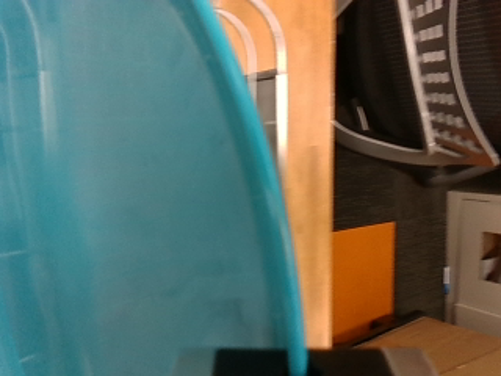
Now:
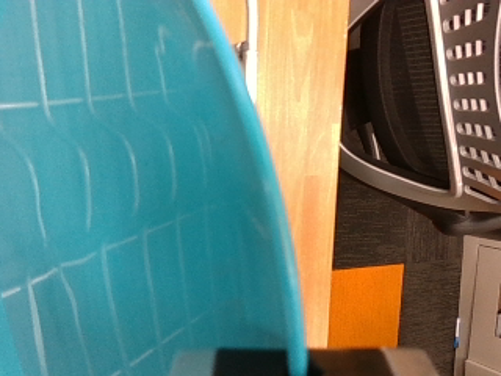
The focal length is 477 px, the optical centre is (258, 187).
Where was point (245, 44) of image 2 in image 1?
[272, 70]
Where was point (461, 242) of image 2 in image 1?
[445, 198]
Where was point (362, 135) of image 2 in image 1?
[349, 109]
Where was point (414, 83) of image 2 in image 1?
[389, 62]
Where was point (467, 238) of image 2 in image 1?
[450, 195]
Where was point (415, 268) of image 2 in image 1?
[405, 225]
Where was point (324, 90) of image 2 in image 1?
[319, 83]
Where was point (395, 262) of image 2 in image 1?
[386, 220]
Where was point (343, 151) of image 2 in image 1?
[333, 124]
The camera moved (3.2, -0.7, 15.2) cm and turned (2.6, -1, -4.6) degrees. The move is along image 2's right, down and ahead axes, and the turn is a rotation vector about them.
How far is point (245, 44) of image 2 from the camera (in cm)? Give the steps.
Same point in image 1: (272, 70)
Lens distortion: small
Corrected for the turn = (272, 70) rotated by (-2.6, 1, 4.6) degrees = (289, 94)
Disparity in y = 94 − 44 = 50 px
Pixels from centre = 94 − 187 = -93 px
Depth = (focal length × move down − pixels from centre × move ahead) / disparity = (477 × (-0.7) − (-93) × 15.2) / 50 = (-333.9 − (-1413.6)) / 50 = 1079.7 / 50 = 21.6 cm
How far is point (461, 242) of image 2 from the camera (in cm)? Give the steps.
Same point in image 1: (445, 198)
Lens distortion: small
Corrected for the turn = (445, 198) rotated by (-2.6, 1, 4.6) degrees = (453, 235)
Disparity in x = 453 − 461 = -8 px, too small to triangulate
Depth ≈ 175.7 cm
